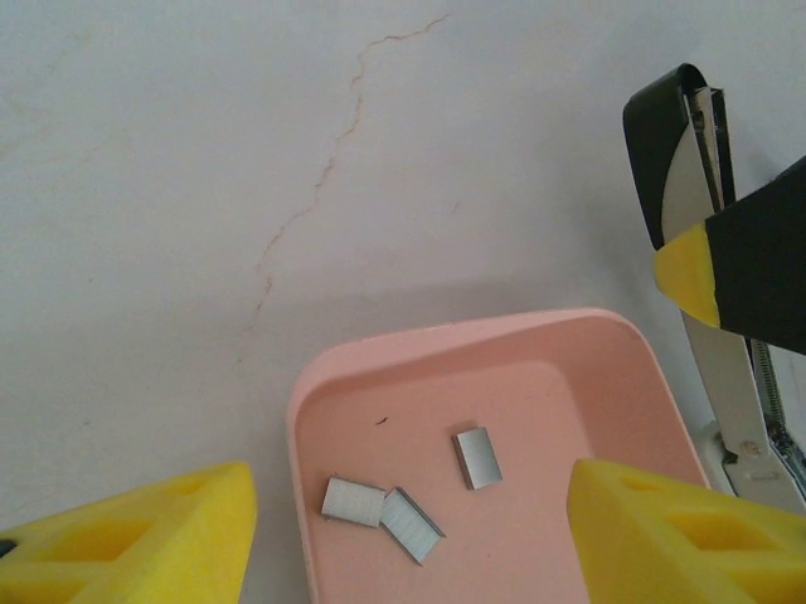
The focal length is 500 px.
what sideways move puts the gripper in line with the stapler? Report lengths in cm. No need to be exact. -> right by 10
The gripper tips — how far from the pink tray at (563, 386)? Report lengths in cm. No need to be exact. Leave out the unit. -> 13
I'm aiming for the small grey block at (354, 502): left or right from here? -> left
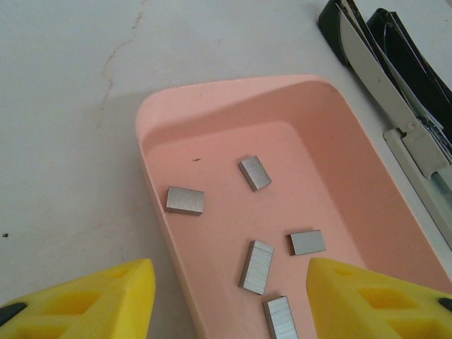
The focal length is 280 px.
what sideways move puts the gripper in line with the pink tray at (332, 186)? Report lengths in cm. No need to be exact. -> right by 7
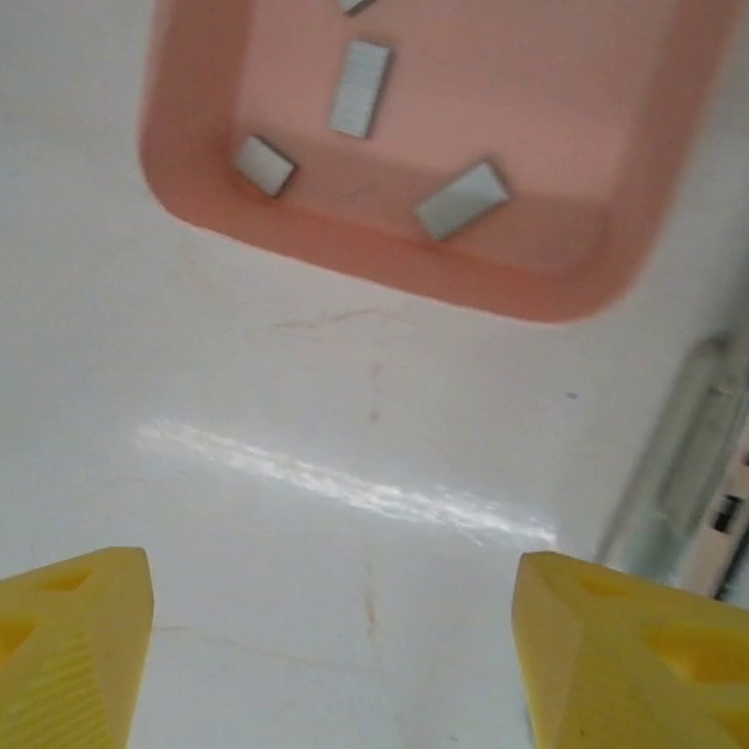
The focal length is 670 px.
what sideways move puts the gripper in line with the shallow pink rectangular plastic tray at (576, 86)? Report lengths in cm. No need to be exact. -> right by 7
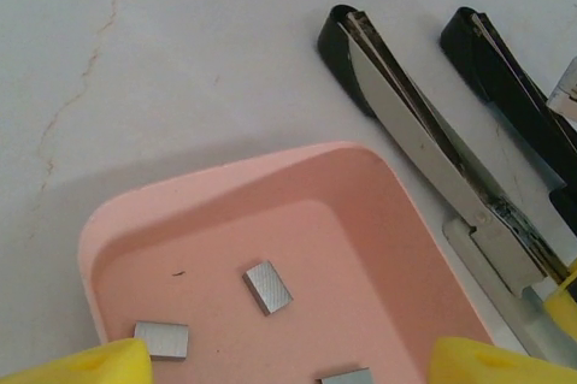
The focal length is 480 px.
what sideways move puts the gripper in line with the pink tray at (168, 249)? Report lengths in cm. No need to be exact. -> left by 5
